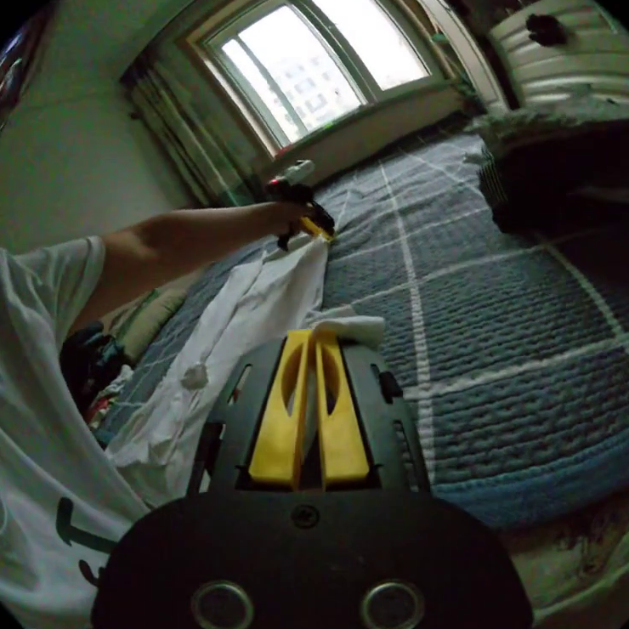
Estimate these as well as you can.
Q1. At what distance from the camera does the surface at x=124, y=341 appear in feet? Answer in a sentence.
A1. The depth of the surface at x=124, y=341 is 3.6 feet.

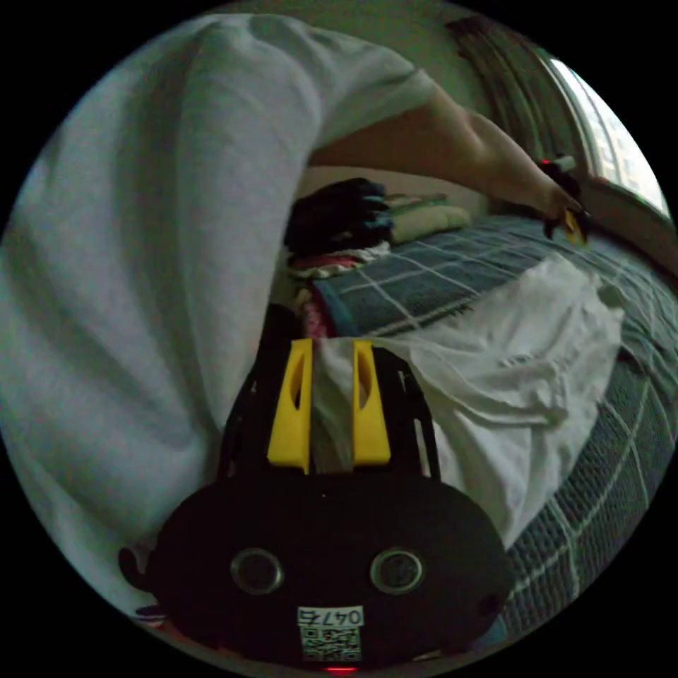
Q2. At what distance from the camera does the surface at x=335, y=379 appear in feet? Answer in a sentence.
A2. The depth of the surface at x=335, y=379 is 1.0 feet.

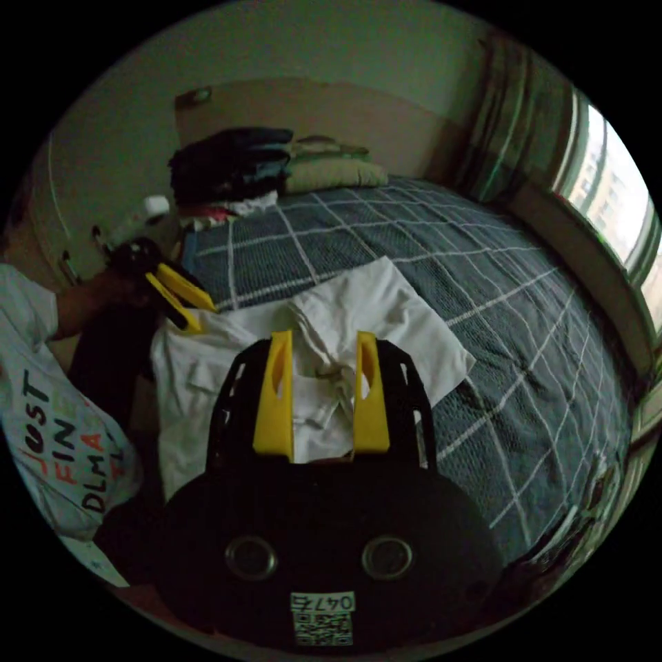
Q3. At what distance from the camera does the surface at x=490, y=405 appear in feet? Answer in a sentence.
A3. The depth of the surface at x=490, y=405 is 1.1 feet.

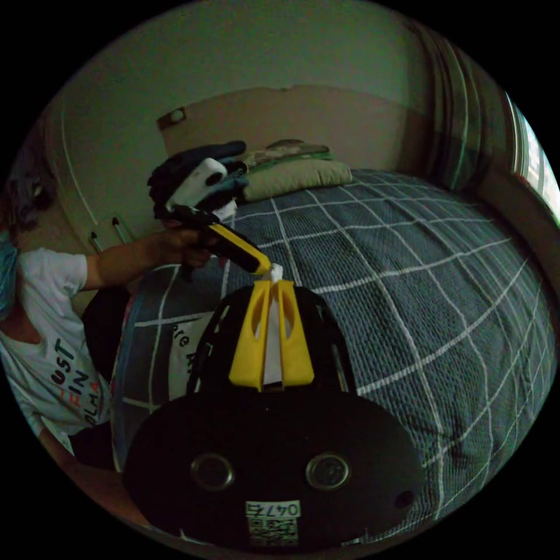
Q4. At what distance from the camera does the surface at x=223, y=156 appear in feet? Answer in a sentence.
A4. The depth of the surface at x=223, y=156 is 1.8 feet.

